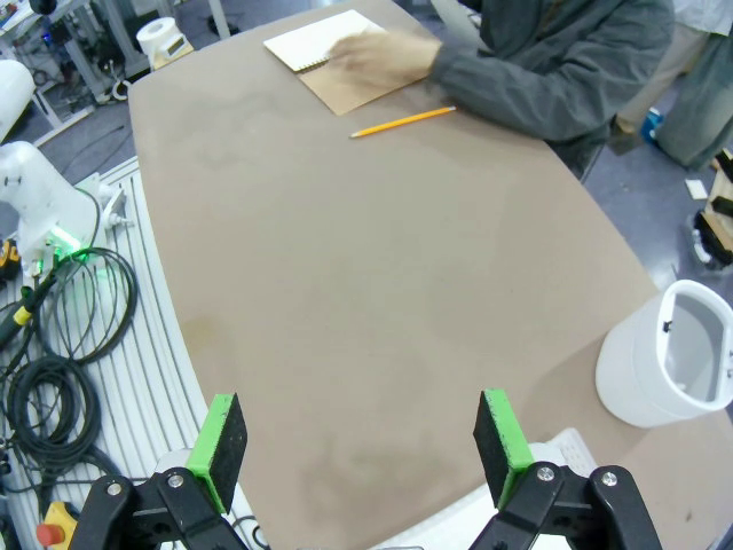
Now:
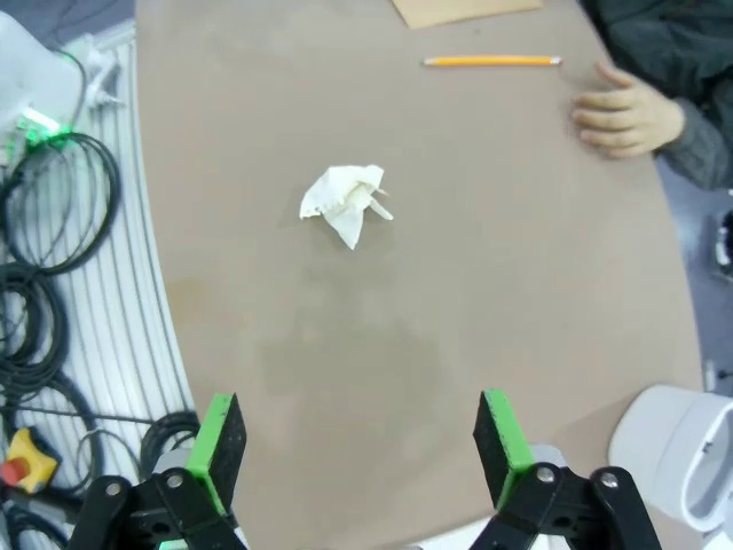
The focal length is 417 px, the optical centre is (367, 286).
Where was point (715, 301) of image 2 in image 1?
hidden
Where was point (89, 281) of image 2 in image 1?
[116, 365]
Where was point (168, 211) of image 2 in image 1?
[179, 273]
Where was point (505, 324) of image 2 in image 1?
[459, 302]
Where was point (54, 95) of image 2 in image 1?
[74, 218]
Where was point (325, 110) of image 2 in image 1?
[286, 183]
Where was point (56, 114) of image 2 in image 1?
[78, 234]
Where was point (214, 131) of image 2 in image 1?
[207, 213]
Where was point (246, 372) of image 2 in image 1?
[252, 382]
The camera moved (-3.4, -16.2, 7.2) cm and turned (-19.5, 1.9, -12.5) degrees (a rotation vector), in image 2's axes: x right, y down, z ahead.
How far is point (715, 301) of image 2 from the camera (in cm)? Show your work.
In image 1: hidden, so can't triangulate
Depth ≈ 139.7 cm
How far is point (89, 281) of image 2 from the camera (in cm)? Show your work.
In image 1: (116, 365)
Lens distortion: too large to triangulate
Depth ≈ 51.6 cm
